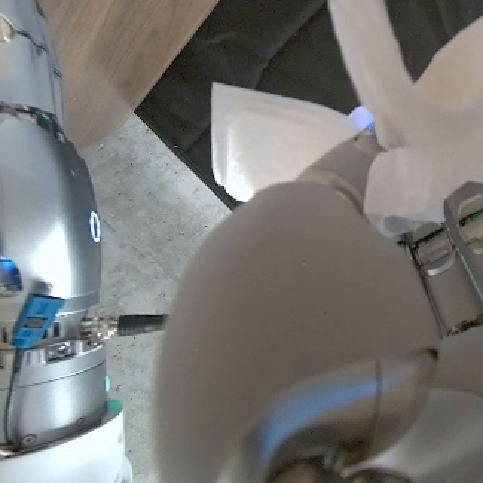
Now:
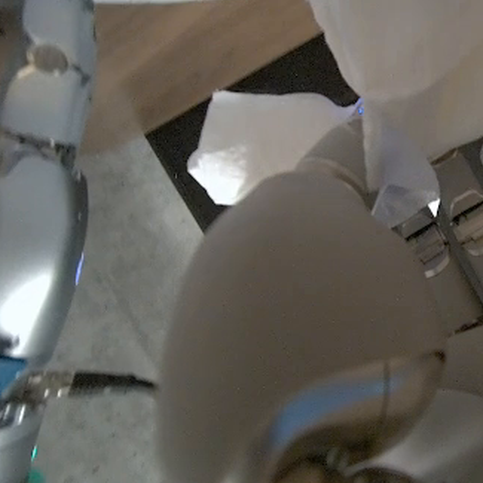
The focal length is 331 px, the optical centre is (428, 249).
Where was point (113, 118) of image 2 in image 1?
[97, 97]
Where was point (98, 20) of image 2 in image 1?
out of view
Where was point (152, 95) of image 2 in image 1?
[121, 65]
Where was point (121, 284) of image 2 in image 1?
[161, 256]
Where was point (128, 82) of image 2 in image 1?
[94, 56]
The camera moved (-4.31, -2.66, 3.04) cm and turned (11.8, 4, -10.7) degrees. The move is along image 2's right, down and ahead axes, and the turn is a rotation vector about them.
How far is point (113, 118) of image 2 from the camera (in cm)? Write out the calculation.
In image 1: (97, 97)
Lens distortion: small, but non-square pixels can throw off triangulation
Depth by eye ≈ 47.6 cm
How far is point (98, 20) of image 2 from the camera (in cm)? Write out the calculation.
In image 1: out of view, so can't triangulate
Depth by eye ≈ 23.7 cm
